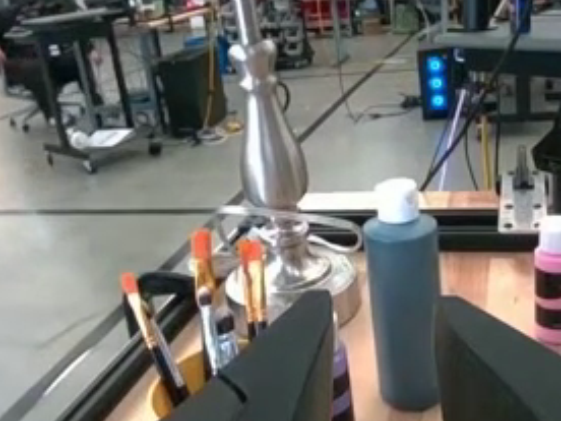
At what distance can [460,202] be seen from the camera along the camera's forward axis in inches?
30.71

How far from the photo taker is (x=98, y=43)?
4.756 meters

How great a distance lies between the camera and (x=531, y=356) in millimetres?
79

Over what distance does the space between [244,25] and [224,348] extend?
0.906ft

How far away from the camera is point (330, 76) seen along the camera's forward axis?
5661 millimetres

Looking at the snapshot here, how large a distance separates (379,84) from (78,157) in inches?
92.96

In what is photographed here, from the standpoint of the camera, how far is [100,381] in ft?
1.756

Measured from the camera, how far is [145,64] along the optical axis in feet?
14.907

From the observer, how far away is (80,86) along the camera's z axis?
4523 mm

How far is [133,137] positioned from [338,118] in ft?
4.583

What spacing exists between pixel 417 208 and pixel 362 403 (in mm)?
155

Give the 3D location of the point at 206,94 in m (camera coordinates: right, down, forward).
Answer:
(-0.512, -0.814, 4.660)

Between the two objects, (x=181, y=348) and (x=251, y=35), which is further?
(x=181, y=348)

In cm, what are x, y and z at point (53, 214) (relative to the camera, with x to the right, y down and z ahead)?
(-121.0, 2.1, 361.6)

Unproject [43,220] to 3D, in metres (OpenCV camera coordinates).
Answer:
(-1.234, 0.052, 3.531)

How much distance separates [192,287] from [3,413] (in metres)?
1.633

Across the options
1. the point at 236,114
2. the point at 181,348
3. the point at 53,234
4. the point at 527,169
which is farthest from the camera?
the point at 236,114

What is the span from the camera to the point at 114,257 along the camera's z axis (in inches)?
116.86

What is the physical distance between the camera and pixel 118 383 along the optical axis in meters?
0.534

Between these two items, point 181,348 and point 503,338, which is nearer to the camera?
point 503,338

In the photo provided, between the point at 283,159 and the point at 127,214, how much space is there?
9.839 feet

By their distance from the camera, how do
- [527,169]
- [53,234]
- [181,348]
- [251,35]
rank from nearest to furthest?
[251,35] → [181,348] → [527,169] → [53,234]
